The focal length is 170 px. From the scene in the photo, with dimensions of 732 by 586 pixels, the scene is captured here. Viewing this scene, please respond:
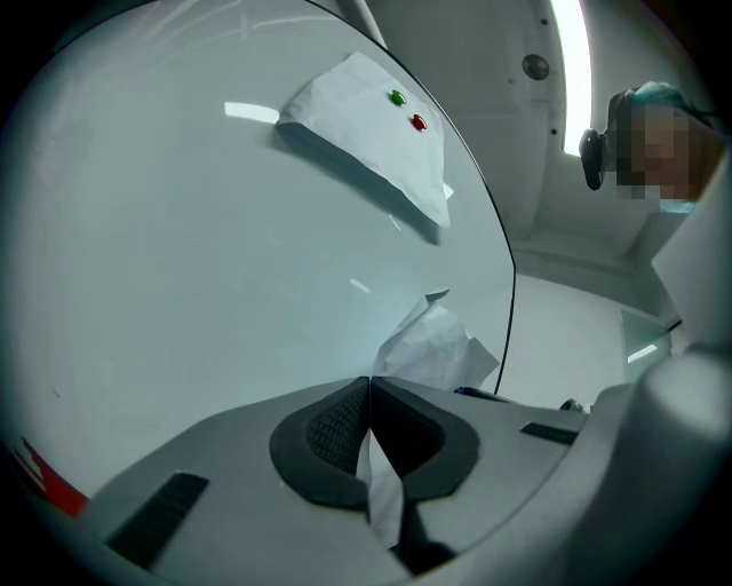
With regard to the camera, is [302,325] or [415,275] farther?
[415,275]

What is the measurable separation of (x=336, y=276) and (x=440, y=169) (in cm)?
23.7

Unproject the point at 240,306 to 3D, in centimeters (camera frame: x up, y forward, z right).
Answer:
(-0.8, 8.2, -6.9)

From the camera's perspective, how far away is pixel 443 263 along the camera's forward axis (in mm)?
200

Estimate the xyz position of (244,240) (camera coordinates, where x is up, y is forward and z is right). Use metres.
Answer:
(0.029, 0.083, -0.070)

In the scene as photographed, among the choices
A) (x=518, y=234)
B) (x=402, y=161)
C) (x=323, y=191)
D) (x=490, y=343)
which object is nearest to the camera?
(x=323, y=191)

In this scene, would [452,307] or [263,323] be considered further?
[452,307]

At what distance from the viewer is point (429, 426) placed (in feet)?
0.189

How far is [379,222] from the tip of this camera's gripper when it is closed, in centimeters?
11.8

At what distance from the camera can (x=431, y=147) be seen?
0.212 m

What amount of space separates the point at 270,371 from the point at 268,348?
0.014 m

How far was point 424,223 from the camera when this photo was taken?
18.3cm

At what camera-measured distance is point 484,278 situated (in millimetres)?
293

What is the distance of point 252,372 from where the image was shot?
82mm

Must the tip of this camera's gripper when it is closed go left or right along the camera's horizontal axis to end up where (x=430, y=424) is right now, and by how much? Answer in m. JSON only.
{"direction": "right", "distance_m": 0.018}

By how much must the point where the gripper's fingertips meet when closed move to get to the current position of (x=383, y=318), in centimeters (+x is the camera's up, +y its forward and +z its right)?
(3.1, 3.1, 0.5)

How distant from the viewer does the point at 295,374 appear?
3.81 inches

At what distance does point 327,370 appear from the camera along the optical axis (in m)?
0.110

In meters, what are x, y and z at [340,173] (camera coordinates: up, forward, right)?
(0.095, 0.122, -0.022)

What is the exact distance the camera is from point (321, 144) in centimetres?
11.1

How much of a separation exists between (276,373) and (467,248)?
0.291 metres

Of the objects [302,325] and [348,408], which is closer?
[348,408]

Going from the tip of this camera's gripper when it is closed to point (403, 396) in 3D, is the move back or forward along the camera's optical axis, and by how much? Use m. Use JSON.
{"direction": "back", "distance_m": 0.030}

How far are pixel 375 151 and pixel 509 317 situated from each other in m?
0.568

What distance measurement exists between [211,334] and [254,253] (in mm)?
50

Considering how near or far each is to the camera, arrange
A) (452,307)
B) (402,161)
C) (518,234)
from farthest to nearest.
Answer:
(518,234)
(452,307)
(402,161)

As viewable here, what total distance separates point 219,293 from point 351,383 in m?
0.091
